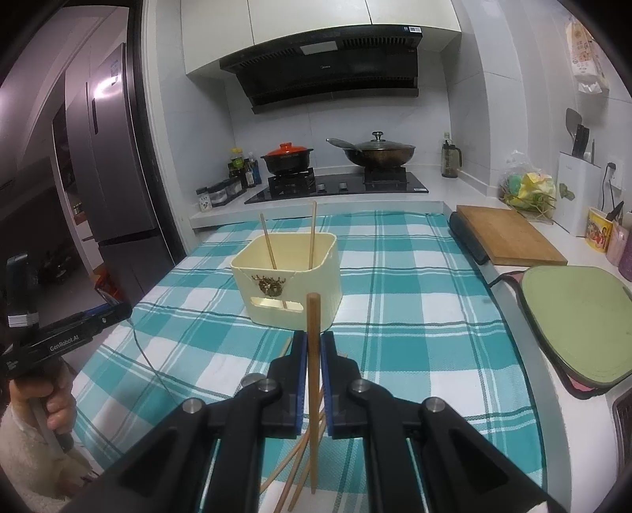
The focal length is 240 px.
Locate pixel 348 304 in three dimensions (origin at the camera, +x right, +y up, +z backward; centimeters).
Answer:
(6.7, -5.7, -44.2)

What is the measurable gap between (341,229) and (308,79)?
0.819 meters

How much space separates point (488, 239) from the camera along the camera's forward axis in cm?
40.8

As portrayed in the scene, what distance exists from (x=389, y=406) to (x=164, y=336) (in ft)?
1.627

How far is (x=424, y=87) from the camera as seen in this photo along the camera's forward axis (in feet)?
2.911

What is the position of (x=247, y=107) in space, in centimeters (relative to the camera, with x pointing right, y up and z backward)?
(-37.4, 96.7, -114.4)

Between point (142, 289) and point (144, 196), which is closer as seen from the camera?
point (144, 196)

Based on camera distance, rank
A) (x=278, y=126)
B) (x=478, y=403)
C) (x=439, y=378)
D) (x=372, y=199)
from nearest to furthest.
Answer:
(x=478, y=403) → (x=439, y=378) → (x=372, y=199) → (x=278, y=126)

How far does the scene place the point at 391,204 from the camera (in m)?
0.758

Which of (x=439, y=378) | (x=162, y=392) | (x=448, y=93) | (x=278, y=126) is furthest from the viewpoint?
(x=278, y=126)

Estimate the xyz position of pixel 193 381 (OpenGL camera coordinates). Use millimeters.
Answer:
(-191, -174, -330)

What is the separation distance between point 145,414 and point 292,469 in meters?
0.251

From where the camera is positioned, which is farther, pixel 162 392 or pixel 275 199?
pixel 275 199

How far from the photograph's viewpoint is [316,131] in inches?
46.15

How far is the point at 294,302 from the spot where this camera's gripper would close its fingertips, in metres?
0.255

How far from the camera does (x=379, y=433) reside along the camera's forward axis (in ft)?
0.173

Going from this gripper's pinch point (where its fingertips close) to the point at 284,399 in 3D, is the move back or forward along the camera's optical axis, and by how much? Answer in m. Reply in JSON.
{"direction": "back", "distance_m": 0.057}

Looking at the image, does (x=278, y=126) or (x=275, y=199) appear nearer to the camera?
(x=275, y=199)

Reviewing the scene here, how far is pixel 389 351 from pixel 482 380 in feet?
0.498

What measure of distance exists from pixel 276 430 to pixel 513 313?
0.398 meters

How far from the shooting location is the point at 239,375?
0.335m

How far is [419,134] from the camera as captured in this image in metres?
1.049

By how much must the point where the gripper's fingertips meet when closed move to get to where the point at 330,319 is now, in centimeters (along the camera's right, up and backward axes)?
(3.0, -4.1, -27.0)

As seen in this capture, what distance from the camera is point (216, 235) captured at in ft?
2.835

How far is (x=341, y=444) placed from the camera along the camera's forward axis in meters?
0.230

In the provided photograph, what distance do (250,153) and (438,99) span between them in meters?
1.104

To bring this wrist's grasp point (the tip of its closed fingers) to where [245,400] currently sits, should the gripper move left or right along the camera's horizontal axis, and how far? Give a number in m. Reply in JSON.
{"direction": "left", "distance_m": 0.021}
